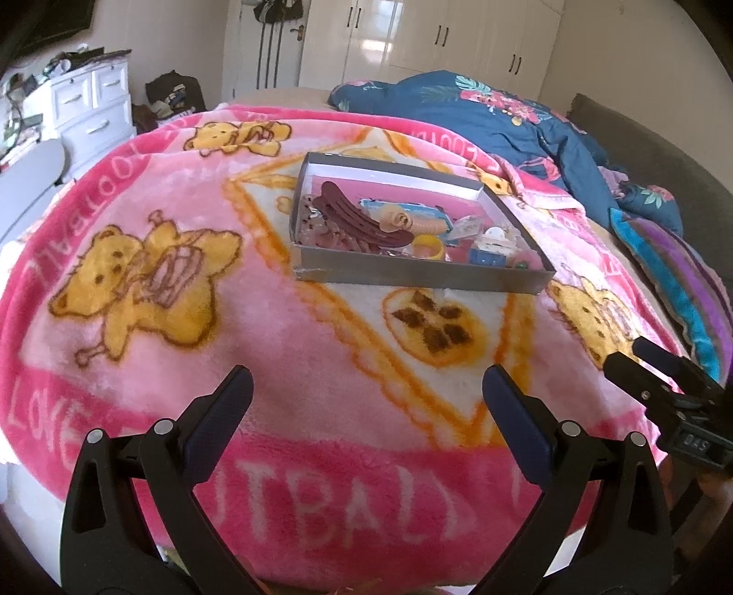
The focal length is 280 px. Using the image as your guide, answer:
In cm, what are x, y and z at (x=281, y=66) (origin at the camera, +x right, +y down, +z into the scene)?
(-90.8, -242.4, 221.4)

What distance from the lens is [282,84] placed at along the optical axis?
2.38 m

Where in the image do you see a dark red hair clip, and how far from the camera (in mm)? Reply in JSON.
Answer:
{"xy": [362, 220], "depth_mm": 275}

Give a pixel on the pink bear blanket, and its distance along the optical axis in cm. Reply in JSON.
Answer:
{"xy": [183, 357], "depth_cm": 15.7}

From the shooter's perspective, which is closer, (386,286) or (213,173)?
(386,286)

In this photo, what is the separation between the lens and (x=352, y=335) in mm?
213

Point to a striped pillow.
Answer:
(678, 275)

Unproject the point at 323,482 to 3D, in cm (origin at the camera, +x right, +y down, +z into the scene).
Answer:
(-2.3, 10.3, 12.6)

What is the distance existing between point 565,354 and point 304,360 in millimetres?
256

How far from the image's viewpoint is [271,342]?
0.630 feet

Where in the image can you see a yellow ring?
(429, 250)

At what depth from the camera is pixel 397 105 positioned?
0.62 metres

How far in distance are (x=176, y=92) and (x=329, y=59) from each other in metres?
1.35

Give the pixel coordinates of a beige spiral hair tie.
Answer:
(412, 224)

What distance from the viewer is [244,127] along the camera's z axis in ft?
1.55

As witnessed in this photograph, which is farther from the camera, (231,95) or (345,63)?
(231,95)

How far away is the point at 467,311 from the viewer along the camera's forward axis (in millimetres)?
259

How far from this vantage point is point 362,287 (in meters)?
0.26

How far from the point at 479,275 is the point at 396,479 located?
0.20 meters

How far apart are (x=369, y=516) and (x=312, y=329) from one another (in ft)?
0.45

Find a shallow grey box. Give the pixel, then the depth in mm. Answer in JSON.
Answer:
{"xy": [412, 275], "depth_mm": 256}

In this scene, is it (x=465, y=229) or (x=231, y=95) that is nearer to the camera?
(x=465, y=229)

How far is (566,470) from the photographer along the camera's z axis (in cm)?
4.6
